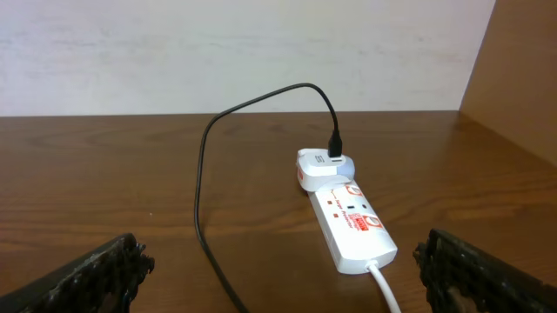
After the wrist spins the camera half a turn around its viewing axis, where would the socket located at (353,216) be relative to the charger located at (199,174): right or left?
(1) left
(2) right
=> (1) left
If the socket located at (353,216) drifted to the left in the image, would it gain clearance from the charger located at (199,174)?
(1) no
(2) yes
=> (1) no
